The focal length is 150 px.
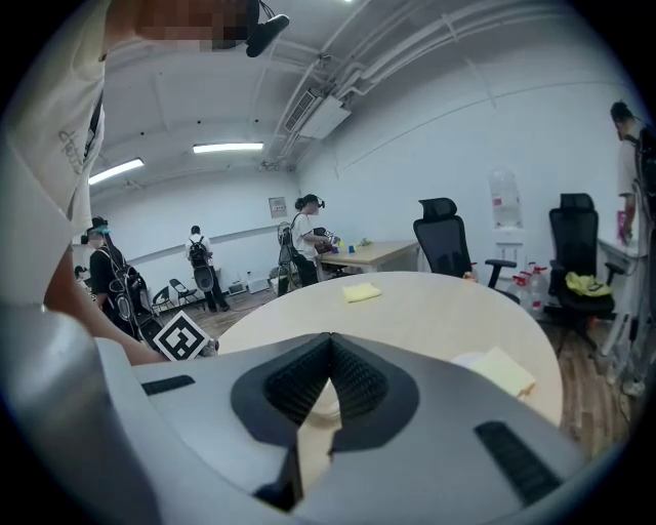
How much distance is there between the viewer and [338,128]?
2353 mm

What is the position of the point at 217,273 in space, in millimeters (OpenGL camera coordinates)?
(-2668, -310, -3249)

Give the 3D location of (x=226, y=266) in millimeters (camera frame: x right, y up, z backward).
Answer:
(-2490, -138, -3345)

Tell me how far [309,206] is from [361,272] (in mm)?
1668

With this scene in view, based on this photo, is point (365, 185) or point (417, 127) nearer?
point (417, 127)

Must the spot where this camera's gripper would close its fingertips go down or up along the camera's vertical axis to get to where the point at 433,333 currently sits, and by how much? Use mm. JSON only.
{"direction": "down", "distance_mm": 126}

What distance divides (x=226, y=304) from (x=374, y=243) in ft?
9.215

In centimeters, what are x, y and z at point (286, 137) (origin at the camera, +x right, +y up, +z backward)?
(-87.7, 252.3, -264.7)

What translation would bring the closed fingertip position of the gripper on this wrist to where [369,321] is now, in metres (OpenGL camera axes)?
(0.128, -0.130, -0.331)

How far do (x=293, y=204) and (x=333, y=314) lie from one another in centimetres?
406.0

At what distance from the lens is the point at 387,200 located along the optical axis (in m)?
2.028

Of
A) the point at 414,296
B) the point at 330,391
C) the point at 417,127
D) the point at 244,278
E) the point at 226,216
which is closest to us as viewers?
the point at 330,391

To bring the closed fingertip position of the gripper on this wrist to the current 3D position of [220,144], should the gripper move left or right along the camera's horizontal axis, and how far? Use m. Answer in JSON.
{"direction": "left", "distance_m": 1.710}

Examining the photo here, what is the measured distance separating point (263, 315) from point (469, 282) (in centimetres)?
85.9

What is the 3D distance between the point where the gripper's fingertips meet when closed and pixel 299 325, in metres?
0.427

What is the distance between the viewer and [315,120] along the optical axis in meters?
1.908

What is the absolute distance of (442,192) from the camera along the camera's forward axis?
1.397 meters

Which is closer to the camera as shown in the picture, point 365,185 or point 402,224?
point 402,224

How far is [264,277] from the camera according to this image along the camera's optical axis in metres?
3.593

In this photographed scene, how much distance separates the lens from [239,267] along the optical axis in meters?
3.512

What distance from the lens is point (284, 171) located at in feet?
12.524

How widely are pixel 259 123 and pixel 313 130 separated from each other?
1.076 meters

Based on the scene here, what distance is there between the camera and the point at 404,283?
0.648 m

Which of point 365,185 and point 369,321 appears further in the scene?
point 365,185

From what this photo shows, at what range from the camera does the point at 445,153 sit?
1221 millimetres

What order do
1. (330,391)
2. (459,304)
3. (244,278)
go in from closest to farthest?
(330,391), (459,304), (244,278)

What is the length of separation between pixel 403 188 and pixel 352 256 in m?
1.200
